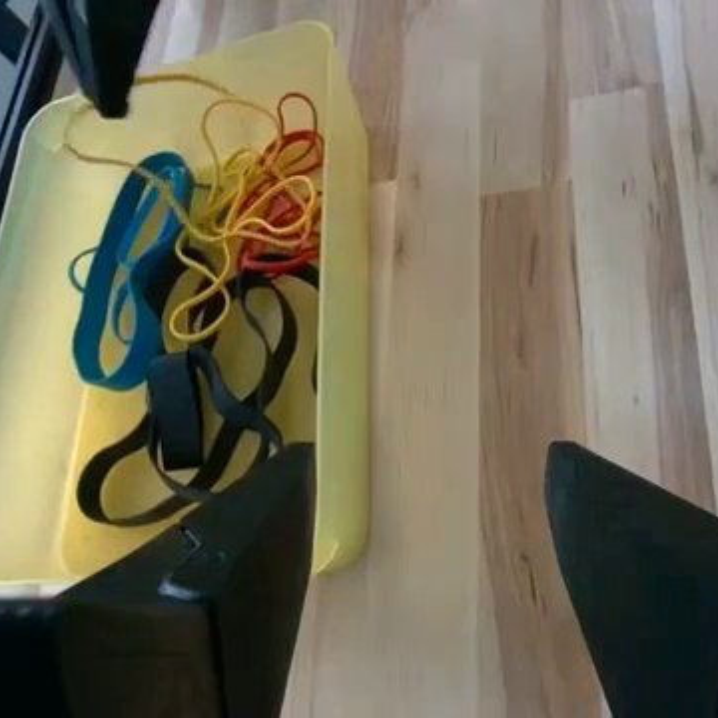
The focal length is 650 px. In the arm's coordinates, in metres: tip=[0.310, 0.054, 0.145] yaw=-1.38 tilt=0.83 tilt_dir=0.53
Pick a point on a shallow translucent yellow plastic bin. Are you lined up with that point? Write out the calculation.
Shallow translucent yellow plastic bin: pixel (10, 535)
Going straight down, the gripper lands at: (561, 575)
Error right in the image ≈ -0.251 m
Error up in the image ≈ 0.025 m
Image right, in the arm's axes = (cos(yaw), sin(yaw)) = (cos(-1.38), sin(-1.38)) = (0.190, -0.982)
Image up, in the arm's axes = (-sin(yaw), cos(yaw)) = (0.982, 0.190)
Move = error right * image right + error up * image up = -0.251 * (0.190, -0.982) + 0.025 * (0.982, 0.190) = (-0.023, 0.251) m
Goal = tip + move = (0.310, 0.054) + (-0.023, 0.251) = (0.287, 0.305) m
Distance to move = sqrt((-0.023)^2 + 0.251^2) = 0.252 m
Lined up (within 0.02 m)? 0.252 >= 0.02, so no
